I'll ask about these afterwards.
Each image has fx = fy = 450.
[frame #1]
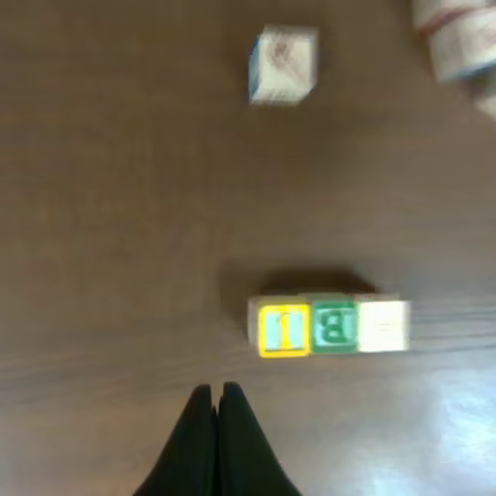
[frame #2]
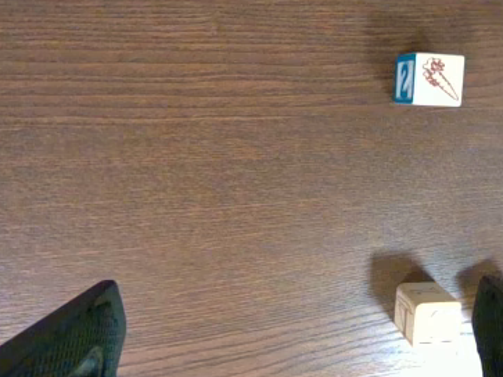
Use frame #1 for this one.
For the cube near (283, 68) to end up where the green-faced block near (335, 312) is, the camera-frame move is 3.2 centimetres to the right, 13.5 centimetres down and 1.4 centimetres forward.
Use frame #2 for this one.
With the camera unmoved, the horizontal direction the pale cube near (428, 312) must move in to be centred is left.
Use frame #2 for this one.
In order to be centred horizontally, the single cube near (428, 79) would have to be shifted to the left.
